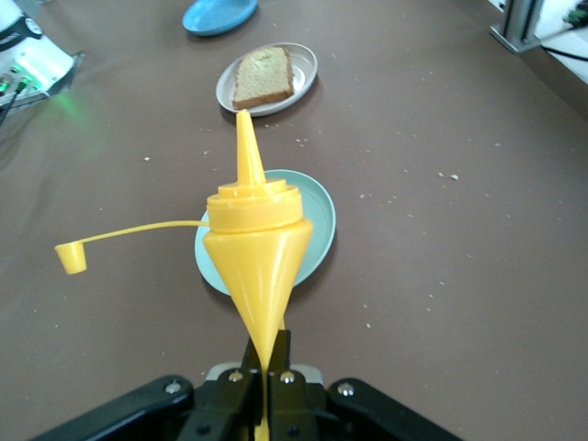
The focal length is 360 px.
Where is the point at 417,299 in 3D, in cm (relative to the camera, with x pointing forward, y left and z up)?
(39.8, -13.6, -8.6)

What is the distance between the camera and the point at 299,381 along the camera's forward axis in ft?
0.377

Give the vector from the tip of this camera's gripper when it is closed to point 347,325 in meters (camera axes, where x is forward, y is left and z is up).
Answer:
(0.239, -0.069, -0.058)

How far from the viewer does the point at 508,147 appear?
18.50 inches

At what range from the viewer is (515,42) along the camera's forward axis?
0.555 m

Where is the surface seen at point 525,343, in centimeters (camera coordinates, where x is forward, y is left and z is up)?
(34.6, -22.6, -11.9)

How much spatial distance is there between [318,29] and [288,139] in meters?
0.315

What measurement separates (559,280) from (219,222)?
385 mm

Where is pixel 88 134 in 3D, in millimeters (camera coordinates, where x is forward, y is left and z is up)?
(770, 454, 192)

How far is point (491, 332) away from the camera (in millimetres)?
360

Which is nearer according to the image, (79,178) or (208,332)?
(208,332)

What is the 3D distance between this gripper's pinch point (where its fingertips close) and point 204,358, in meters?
0.303

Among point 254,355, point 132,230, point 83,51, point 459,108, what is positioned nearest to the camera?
point 254,355

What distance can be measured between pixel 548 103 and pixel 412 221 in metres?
0.266

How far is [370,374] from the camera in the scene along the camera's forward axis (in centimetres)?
37.0

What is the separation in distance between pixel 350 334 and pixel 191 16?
2.881 ft

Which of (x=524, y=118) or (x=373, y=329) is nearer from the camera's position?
(x=373, y=329)

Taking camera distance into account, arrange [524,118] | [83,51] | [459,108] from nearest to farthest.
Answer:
[524,118] < [459,108] < [83,51]

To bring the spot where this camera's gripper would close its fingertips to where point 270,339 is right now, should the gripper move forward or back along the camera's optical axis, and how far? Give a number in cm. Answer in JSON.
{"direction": "back", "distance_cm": 2.4}

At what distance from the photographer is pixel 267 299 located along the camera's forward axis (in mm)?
141

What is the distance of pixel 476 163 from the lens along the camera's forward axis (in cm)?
47.0

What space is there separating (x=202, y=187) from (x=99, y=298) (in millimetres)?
227

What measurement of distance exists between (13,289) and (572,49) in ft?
3.131

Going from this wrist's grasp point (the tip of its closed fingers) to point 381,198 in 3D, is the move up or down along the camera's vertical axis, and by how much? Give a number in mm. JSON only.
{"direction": "up", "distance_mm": 91}

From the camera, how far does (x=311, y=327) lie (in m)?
0.414

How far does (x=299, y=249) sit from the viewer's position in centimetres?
14.8

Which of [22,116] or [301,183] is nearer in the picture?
[301,183]
